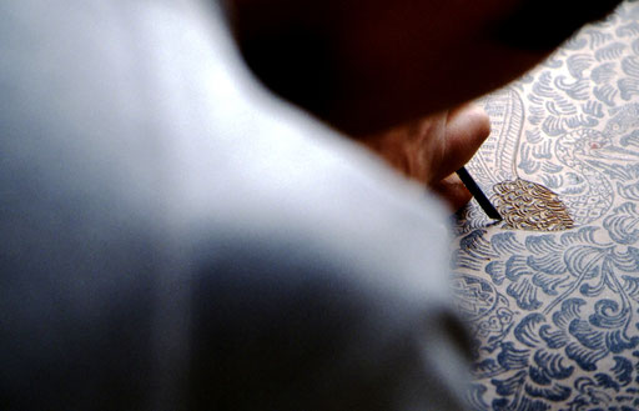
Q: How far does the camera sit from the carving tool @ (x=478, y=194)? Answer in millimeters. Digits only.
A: 602
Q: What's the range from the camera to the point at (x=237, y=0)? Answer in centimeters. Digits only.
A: 36.0
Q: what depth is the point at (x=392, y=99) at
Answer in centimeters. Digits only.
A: 35.2
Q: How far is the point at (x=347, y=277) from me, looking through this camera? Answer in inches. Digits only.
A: 13.0
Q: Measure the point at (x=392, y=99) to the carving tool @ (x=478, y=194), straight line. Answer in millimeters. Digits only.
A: 264
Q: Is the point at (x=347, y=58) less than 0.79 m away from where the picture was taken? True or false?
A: True
